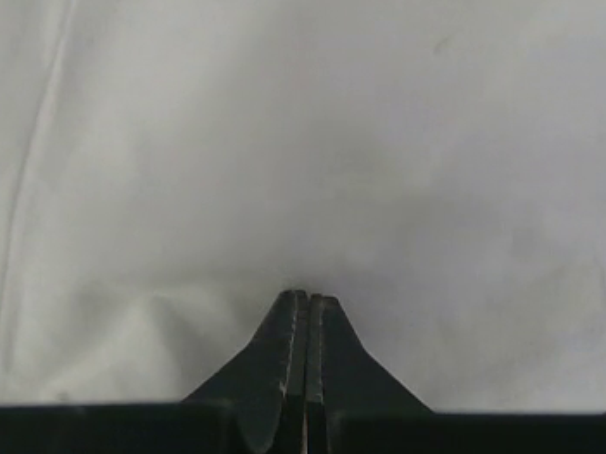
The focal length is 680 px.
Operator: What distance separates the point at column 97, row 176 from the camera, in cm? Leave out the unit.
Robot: 14.3
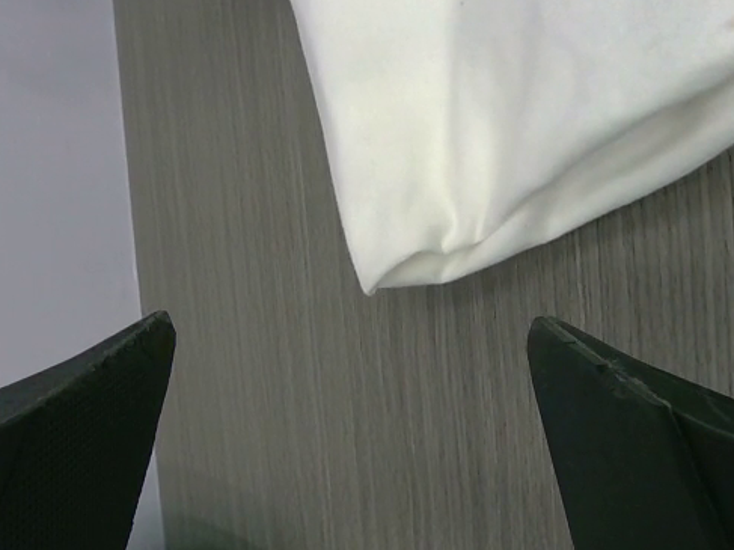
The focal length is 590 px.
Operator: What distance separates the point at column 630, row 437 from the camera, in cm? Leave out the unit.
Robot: 9.6
